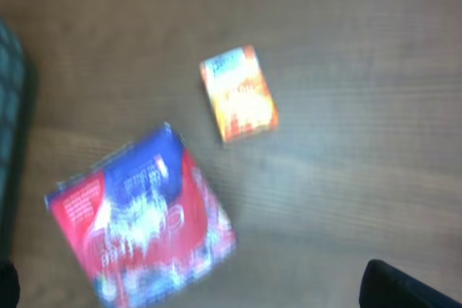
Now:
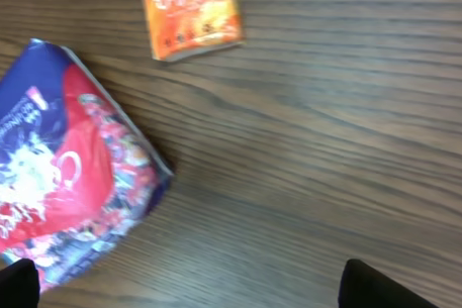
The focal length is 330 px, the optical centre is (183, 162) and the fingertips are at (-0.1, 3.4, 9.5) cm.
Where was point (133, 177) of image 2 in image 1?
[221, 231]
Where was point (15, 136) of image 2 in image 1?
[138, 186]
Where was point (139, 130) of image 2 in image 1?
[216, 196]
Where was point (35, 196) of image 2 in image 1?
[144, 235]
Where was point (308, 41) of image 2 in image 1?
[317, 124]
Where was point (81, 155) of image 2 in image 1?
[186, 210]
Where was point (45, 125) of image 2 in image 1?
[164, 184]
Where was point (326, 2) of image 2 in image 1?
[323, 100]
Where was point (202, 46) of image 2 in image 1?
[254, 131]
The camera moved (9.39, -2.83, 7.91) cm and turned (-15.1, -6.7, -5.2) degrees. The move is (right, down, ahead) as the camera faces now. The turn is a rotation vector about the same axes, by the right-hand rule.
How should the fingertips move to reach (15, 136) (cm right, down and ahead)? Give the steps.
In image 1: (138, 186)
Lens distortion: small
Without the rotation = (138, 186) rotated by (15.1, 6.7, 5.2) degrees = (179, 96)
Disparity in x = 179 − 15 = 164 px
Pixels from centre = 179 − 183 = -4 px
Depth = (focal length × move right − pixels from centre × move ahead) ÷ disparity = (330 × 9.39 − (-4) × 7.91) ÷ 164 = (3098.7 − (-31.64)) ÷ 164 = 3130.34 ÷ 164 = 19.1 cm
Right of the camera = (x − centre x) × depth ÷ focal length = (15 − 183) × 19.1 ÷ 330 = -9.7 cm
Down from the camera = (y − centre y) × depth ÷ focal length = (136 − 162) × 19.1 ÷ 330 = -1.5 cm
Offset = (right, down, depth) − fingertips = (-9.7, -1.5, 19.1) − (-0.1, 3.4, 9.5) = (-9.6, -4.9, 9.6) cm
Is that point where the fingertips would close? no
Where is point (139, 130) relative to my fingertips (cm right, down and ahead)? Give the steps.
In image 1: (216, 196)
Lens distortion: small
Without the rotation = (216, 196) rotated by (15.1, 6.7, 5.2) degrees = (257, 113)
Disparity in x = 257 − 139 = 118 px
Pixels from centre = 257 − 183 = 74 px
Depth = (focal length × move right − pixels from centre × move ahead) ÷ disparity = (330 × 9.39 − 74 × 7.91) ÷ 118 = (3098.7 − 585.34) ÷ 118 = 2513.36 ÷ 118 = 21.3 cm
Right of the camera = (x − centre x) × depth ÷ focal length = (139 − 183) × 21.3 ÷ 330 = -2.8 cm
Down from the camera = (y − centre y) × depth ÷ focal length = (130 − 162) × 21.3 ÷ 330 = -2.1 cm
Offset = (right, down, depth) − fingertips = (-2.8, -2.1, 21.3) − (-0.1, 3.4, 9.5) = (-2.7, -5.5, 11.8) cm
Is that point where the fingertips would close? no
